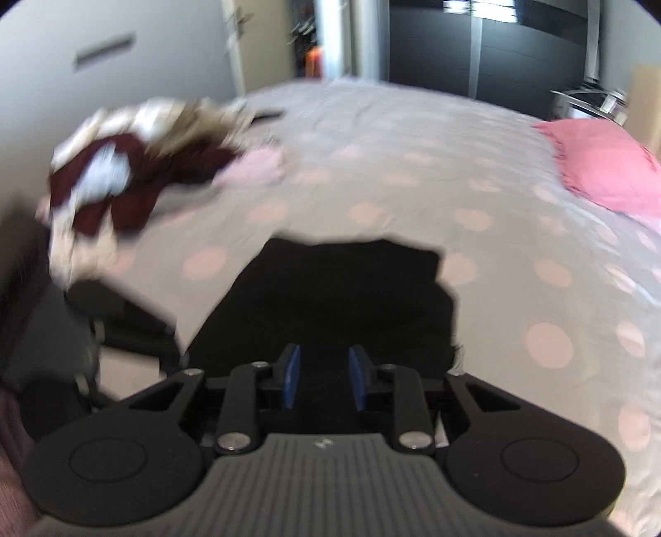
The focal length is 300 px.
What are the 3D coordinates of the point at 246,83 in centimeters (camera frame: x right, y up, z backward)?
(-59.9, 146.9, -195.7)

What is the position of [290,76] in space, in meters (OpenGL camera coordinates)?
(-0.316, 1.821, -2.367)

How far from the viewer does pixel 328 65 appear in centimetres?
310.5

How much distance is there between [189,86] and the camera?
5.452 feet

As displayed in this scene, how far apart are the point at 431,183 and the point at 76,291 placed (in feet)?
1.923

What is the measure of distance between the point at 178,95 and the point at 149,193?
1649 mm

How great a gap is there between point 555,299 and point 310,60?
4.087 metres

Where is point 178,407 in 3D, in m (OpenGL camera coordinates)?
(-0.036, -0.032, -0.065)

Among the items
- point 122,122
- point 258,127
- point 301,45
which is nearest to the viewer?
point 122,122

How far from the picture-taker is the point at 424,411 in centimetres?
6.8

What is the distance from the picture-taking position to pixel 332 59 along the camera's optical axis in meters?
3.020

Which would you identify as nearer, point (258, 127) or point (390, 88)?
point (258, 127)

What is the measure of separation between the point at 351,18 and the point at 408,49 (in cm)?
155.4

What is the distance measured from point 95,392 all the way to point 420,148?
2.534 feet

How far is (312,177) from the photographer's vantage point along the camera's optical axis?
0.599 meters

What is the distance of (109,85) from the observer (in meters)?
1.202

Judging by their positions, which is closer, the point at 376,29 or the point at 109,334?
the point at 109,334

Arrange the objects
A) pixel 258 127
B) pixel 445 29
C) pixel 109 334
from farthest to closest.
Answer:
pixel 445 29
pixel 258 127
pixel 109 334

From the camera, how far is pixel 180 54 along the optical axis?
1470mm

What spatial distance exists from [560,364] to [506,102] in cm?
221.4

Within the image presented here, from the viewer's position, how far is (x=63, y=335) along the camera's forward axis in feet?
0.430

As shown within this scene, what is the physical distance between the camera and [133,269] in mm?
437

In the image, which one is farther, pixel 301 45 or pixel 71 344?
pixel 301 45
